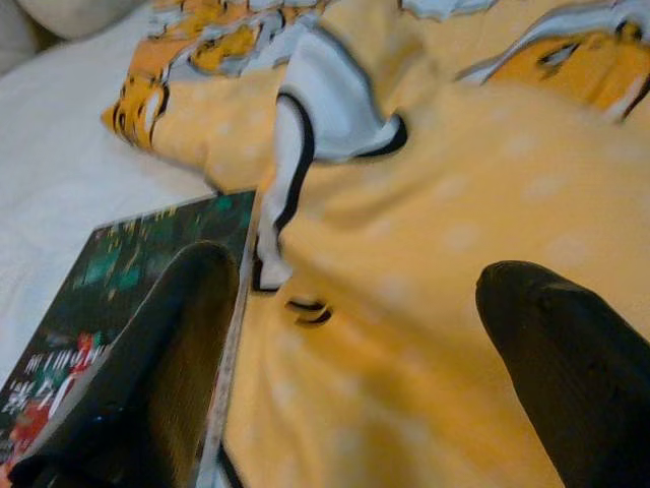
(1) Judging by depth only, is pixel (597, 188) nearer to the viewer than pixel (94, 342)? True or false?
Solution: true
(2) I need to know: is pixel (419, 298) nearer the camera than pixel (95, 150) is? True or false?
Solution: true
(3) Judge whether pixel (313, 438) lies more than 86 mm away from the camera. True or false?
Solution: true
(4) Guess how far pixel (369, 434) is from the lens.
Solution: 148 mm
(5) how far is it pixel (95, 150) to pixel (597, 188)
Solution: 484 mm
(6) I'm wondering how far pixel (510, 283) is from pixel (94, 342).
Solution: 229 mm
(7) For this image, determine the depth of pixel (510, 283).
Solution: 89 mm
